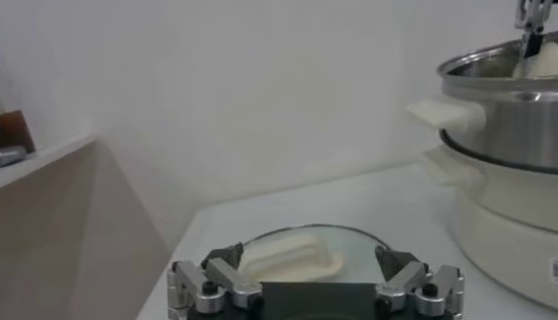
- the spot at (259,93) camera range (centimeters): 63.6
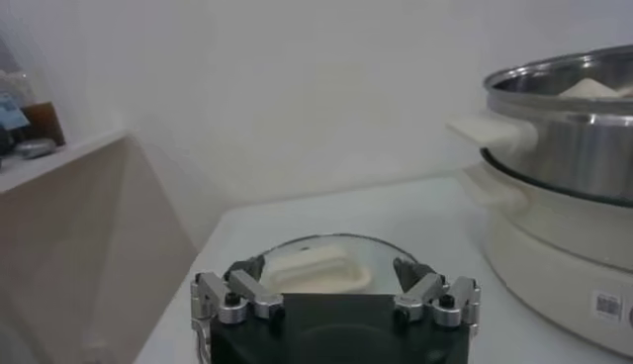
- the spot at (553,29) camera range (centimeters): 53.3
